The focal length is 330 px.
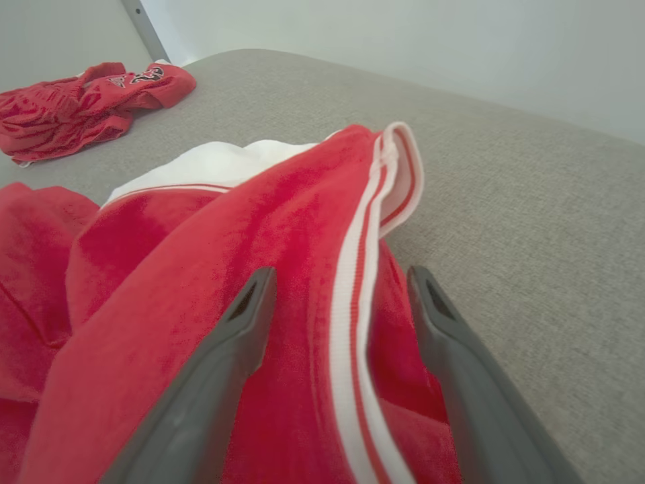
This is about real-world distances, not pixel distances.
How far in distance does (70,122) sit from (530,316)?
0.400 meters

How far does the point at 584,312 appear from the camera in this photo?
147 mm

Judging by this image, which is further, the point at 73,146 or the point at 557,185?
the point at 73,146

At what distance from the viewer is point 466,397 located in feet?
0.212

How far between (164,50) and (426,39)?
2.749ft

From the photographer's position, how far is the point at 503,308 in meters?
0.154

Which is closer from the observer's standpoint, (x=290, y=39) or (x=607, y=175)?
(x=607, y=175)

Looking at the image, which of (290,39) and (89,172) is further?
(290,39)

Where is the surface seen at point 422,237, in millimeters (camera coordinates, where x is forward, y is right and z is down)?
(185, 57, -2)

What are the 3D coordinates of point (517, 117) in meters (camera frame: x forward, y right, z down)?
(0.252, 0.158, -0.101)

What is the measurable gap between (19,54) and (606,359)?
108.7 centimetres

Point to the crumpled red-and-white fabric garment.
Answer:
(224, 234)

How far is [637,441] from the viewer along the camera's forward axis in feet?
0.374

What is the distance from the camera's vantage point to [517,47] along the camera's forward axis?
344mm

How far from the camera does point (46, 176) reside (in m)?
0.285

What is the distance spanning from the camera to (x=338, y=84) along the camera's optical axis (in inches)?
12.22

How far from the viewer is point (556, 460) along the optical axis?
1.97 inches

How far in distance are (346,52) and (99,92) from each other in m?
0.391
